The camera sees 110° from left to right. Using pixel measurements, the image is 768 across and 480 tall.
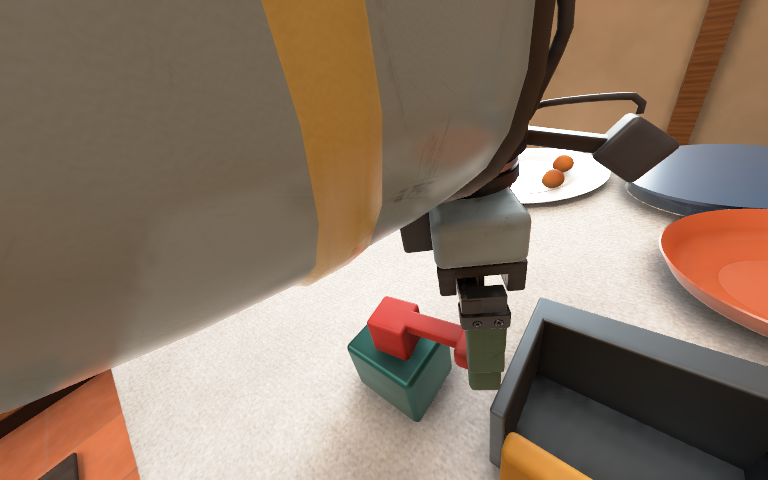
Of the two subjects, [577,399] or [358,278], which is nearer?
[577,399]

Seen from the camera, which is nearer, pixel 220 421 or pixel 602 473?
pixel 602 473

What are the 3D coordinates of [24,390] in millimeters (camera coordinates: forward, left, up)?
(22, 29, -12)

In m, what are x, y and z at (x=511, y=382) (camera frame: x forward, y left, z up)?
(0.215, -0.101, -0.113)

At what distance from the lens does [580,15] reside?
164.4cm

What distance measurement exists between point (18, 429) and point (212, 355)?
1830mm

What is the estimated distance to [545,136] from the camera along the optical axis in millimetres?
142

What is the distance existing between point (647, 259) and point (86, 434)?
2042mm

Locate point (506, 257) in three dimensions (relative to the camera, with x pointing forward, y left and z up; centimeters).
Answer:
(13.8, -6.2, -0.9)

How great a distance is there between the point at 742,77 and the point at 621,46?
22.76 inches

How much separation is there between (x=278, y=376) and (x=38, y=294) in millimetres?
418

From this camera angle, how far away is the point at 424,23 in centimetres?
2.9

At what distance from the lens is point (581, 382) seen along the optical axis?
26.7 cm

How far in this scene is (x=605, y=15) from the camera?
1.58m

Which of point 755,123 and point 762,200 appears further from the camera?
point 755,123

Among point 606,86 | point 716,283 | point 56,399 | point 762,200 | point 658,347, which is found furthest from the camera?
point 606,86

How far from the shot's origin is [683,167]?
1.707ft

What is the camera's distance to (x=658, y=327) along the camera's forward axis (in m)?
0.32

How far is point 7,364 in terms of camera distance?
1.9 centimetres

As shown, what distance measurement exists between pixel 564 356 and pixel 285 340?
368 millimetres

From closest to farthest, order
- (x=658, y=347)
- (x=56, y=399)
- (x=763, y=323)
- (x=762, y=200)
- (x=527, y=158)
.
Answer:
(x=658, y=347), (x=763, y=323), (x=762, y=200), (x=527, y=158), (x=56, y=399)

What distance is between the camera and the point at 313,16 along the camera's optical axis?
0.02 metres
